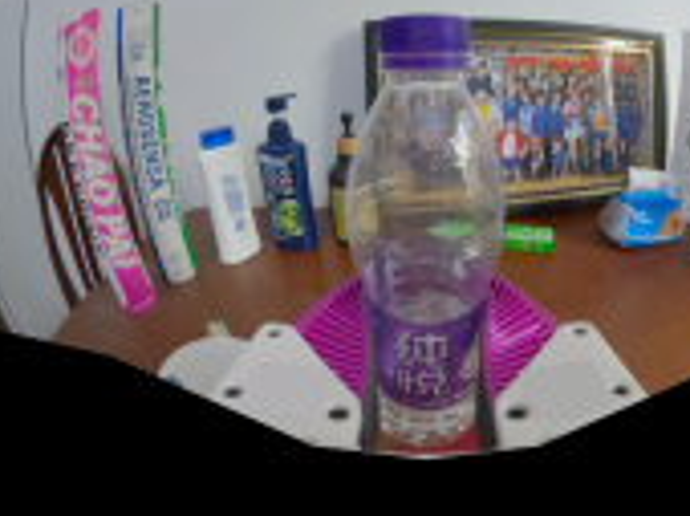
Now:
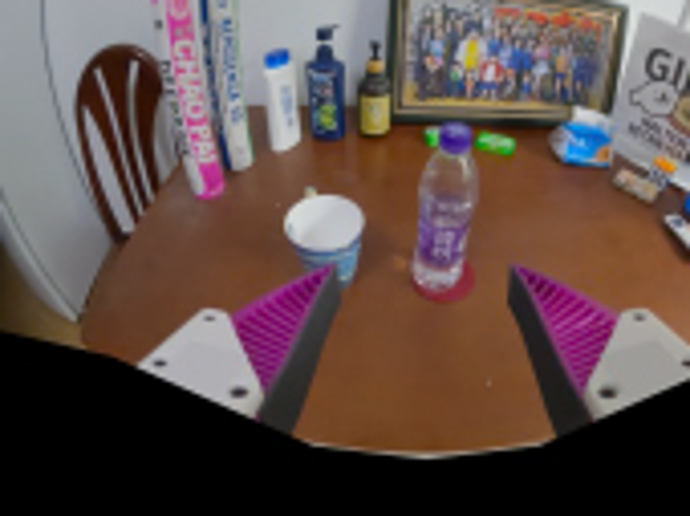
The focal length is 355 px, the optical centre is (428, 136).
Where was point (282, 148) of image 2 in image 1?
[234, 259]
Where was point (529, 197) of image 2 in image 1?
[588, 307]
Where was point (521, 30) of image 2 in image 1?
[541, 83]
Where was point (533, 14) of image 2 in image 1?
[554, 60]
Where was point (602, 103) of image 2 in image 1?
[654, 163]
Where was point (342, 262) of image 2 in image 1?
hidden
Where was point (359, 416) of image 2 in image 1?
out of view
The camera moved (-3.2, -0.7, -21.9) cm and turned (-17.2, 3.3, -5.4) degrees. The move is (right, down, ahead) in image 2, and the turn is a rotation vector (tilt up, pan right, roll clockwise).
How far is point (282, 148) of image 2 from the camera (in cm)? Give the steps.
Same point in image 1: (234, 259)
Lens distortion: too large to triangulate
Depth by eye ≈ 69.0 cm
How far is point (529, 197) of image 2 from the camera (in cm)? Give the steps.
Same point in image 1: (588, 307)
Lens distortion: too large to triangulate
Depth by eye ≈ 64.0 cm
